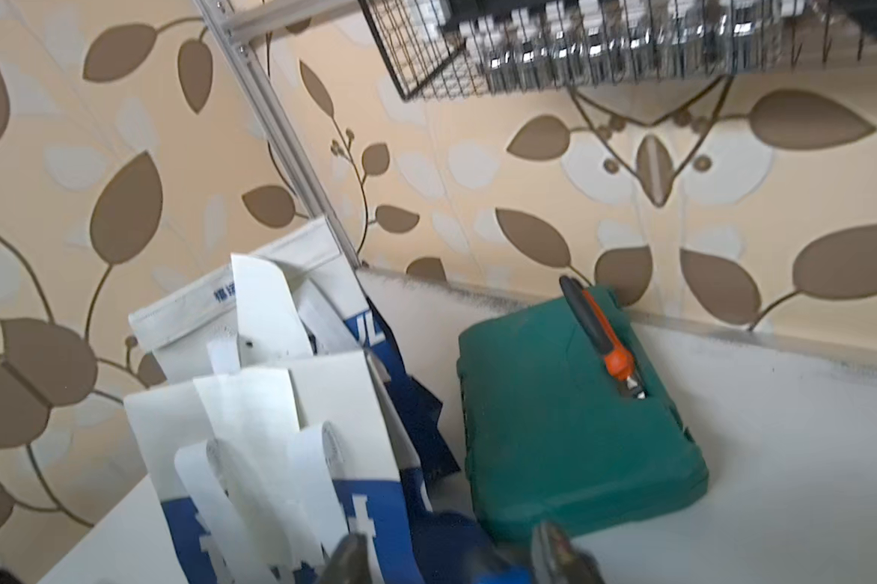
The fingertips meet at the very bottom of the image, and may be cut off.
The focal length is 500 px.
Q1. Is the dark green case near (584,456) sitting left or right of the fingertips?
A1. right

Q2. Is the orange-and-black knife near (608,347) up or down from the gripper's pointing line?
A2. down

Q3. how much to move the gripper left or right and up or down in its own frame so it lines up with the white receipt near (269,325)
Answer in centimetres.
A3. 15.2 centimetres to the left / 14.7 centimetres down

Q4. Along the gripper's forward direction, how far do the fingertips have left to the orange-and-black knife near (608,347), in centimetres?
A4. 34.0 centimetres

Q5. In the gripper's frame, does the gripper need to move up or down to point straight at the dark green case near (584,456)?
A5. down

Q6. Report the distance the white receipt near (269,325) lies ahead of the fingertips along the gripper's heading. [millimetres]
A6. 313 millimetres

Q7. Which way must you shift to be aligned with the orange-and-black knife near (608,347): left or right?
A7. right

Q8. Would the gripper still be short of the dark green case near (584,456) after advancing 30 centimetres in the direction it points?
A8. no

